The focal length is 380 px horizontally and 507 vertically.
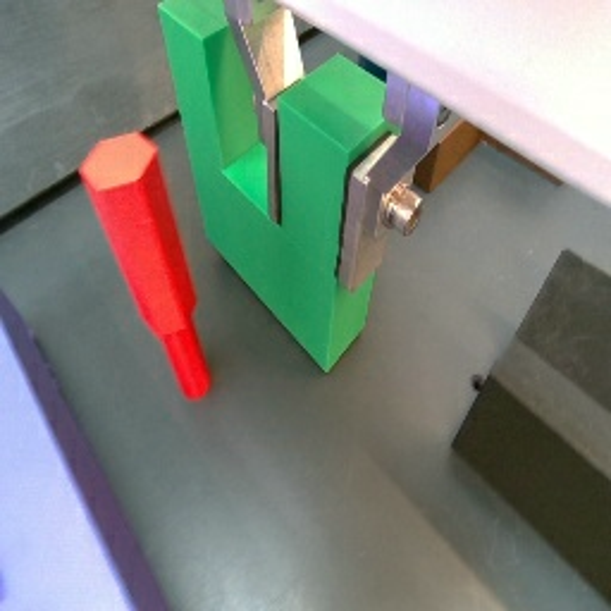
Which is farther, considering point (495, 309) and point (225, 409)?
point (495, 309)

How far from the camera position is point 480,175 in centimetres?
26.4

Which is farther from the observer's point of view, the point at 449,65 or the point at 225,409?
the point at 225,409

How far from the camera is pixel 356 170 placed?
11.7cm

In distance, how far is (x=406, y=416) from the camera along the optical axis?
0.178m

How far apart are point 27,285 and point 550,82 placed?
0.870ft

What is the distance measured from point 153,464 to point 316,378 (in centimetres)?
8.2

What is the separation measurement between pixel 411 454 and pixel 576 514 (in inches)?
2.39

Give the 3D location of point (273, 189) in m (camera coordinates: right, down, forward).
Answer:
(-0.010, -0.036, 0.150)

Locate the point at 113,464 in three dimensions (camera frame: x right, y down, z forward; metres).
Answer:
(-0.085, 0.054, 0.171)

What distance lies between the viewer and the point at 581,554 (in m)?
0.139

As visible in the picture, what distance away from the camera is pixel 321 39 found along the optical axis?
0.374 m

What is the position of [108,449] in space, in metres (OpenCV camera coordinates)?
(-0.089, 0.050, 0.174)

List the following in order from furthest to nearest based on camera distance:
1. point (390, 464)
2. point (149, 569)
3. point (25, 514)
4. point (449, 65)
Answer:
point (390, 464) → point (149, 569) → point (25, 514) → point (449, 65)

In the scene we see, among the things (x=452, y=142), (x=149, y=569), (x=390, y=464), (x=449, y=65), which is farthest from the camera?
(x=452, y=142)

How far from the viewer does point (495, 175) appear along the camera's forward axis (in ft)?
0.866

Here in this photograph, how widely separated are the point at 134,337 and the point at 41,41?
180 millimetres

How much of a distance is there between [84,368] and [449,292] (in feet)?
0.666

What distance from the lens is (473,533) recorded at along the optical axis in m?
0.153

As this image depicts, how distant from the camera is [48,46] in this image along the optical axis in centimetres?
25.7

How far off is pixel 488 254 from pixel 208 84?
17.6cm

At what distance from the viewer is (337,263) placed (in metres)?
0.146
